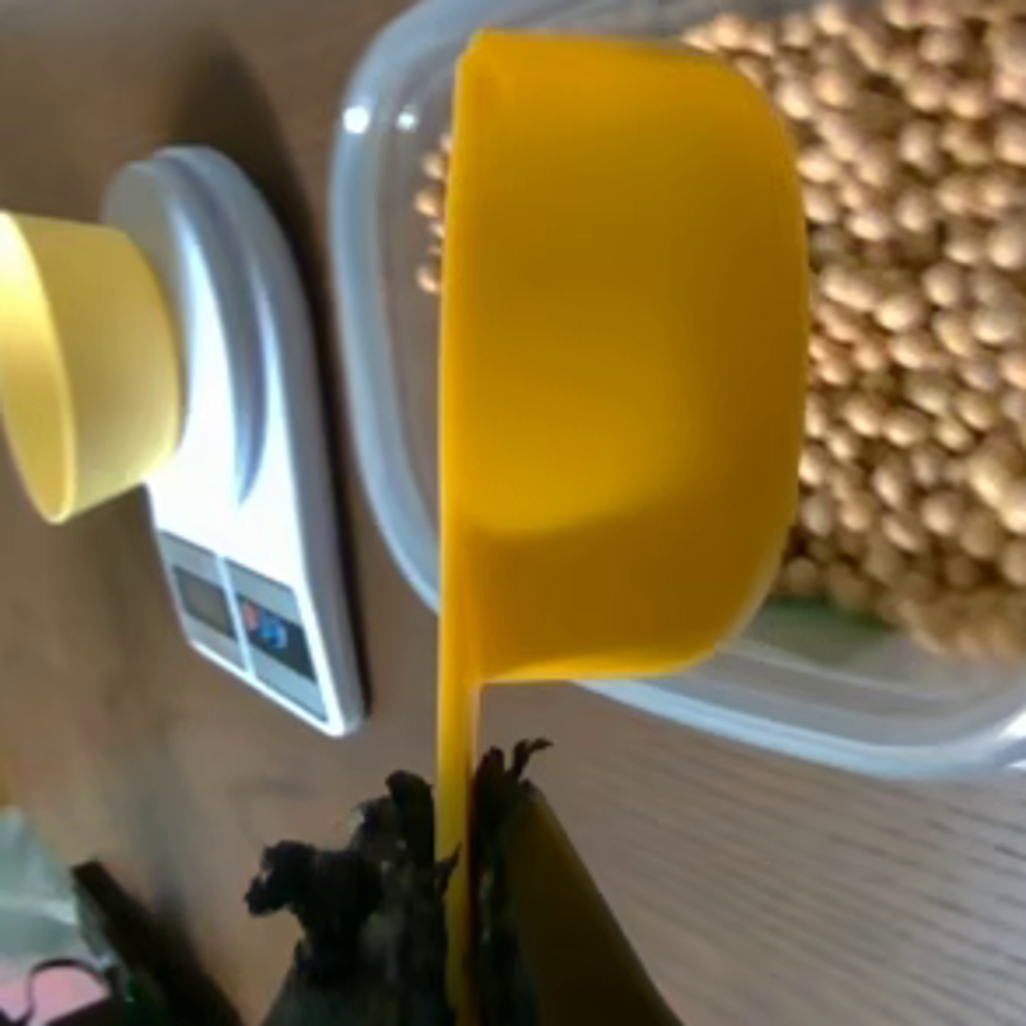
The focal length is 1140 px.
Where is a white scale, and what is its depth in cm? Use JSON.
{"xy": [243, 484], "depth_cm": 41.3}
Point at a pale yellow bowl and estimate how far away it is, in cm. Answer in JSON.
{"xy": [78, 330], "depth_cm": 38.5}
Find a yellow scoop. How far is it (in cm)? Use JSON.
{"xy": [625, 267], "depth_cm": 9.7}
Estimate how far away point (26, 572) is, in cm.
88.0
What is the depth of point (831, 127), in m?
0.164
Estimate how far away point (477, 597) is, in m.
0.096
